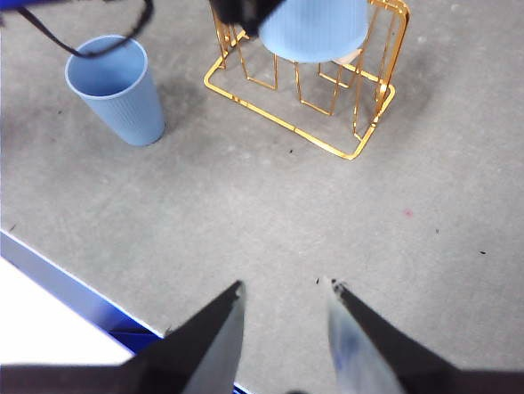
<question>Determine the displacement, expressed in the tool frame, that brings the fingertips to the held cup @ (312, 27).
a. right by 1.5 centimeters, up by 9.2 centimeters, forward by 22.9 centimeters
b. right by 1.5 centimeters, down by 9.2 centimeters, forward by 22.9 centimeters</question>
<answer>a</answer>
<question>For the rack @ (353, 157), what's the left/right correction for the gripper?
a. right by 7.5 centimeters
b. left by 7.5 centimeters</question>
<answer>a</answer>
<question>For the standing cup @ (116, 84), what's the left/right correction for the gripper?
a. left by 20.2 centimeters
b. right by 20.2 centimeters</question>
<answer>a</answer>
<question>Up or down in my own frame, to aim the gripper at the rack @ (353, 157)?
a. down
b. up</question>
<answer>a</answer>
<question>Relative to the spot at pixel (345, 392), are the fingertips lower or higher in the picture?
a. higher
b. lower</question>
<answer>a</answer>
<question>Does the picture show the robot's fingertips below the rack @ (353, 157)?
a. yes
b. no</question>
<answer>a</answer>
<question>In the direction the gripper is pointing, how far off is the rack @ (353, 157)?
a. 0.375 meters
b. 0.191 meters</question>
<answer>a</answer>
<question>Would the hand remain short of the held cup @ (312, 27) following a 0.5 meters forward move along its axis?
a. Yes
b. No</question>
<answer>b</answer>
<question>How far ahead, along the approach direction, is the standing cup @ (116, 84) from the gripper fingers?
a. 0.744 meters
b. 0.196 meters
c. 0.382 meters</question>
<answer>c</answer>
